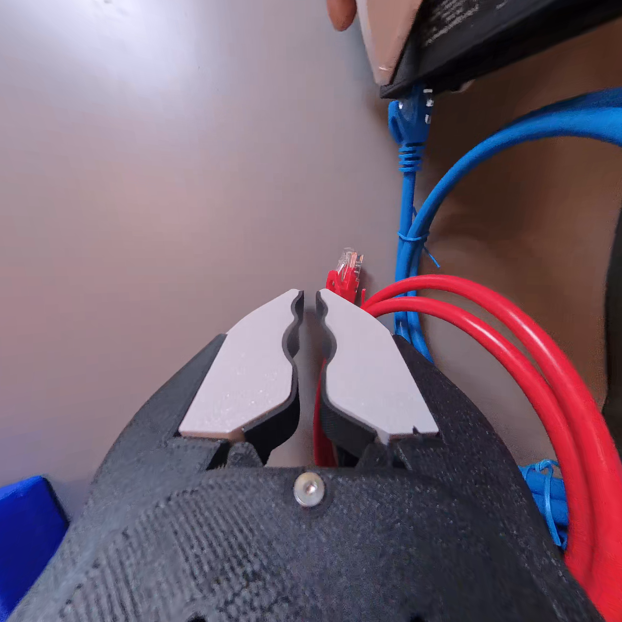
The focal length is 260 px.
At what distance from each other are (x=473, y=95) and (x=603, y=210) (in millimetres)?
97

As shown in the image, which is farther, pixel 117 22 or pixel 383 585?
pixel 117 22

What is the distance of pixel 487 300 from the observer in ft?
0.287

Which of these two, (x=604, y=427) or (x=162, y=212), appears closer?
(x=604, y=427)

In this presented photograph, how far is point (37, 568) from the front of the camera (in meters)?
0.133

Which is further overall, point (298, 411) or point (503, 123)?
point (503, 123)

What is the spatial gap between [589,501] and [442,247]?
119 mm

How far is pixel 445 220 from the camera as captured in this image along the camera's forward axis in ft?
0.483

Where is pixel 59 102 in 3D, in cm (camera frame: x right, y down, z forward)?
(-13.4, -11.1, 13.9)

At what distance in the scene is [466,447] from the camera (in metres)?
0.061

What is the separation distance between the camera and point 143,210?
0.146 meters

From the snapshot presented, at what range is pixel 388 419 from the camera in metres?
0.067

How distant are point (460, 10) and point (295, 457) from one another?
202 mm

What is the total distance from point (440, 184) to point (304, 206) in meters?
0.068

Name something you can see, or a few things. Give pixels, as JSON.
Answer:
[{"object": "blue cord", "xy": [408, 134]}, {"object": "red cord", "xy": [498, 344]}]

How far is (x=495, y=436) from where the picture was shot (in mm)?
63

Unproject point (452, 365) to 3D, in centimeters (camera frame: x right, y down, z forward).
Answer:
(8.5, 3.3, 15.6)

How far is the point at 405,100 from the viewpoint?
0.108 m
